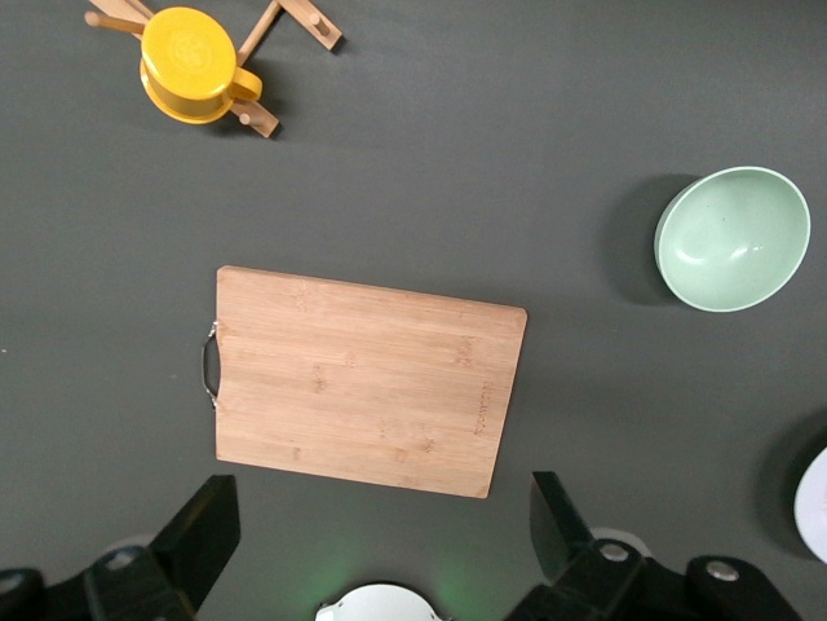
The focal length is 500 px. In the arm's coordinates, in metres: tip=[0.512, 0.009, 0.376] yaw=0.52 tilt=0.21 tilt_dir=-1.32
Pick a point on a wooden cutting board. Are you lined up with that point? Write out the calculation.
Wooden cutting board: pixel (357, 382)
Spot straight below the gripper: (426, 272)
Gap right in the picture ≈ -0.079 m
Gap up in the picture ≈ -0.120 m
Picture right, in the arm's axes = (cos(yaw), sin(yaw)) = (cos(0.52), sin(0.52)) = (0.868, 0.497)
Picture up, in the arm's axes = (-sin(yaw), cos(yaw)) = (-0.497, 0.868)
Move = gap right × picture right + gap up × picture up = -0.079 × (0.868, 0.497) + (-0.120) × (-0.497, 0.868) = (-0.009, -0.143) m
New position = tip + move = (0.512, 0.009) + (-0.009, -0.143) = (0.503, -0.134) m
Length of the move = √((-0.009)² + (-0.143)²) = 0.143 m
Lined up (within 0.02 m)? 0.143 ≥ 0.02, so no
